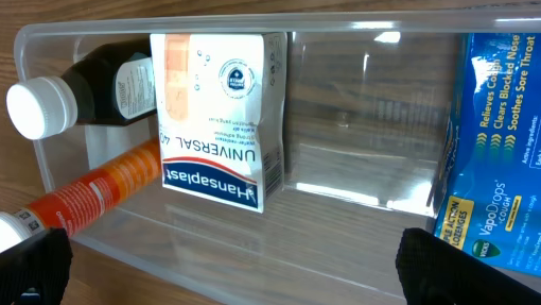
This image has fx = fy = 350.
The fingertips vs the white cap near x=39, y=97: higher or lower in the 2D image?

lower

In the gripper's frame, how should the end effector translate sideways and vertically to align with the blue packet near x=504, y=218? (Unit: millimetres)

right: 124, down: 33

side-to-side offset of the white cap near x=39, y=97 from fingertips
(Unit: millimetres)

left: 92

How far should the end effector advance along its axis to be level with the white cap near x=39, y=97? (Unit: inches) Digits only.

3.3

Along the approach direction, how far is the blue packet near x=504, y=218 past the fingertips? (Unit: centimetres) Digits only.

5.1

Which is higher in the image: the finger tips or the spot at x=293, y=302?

the finger tips

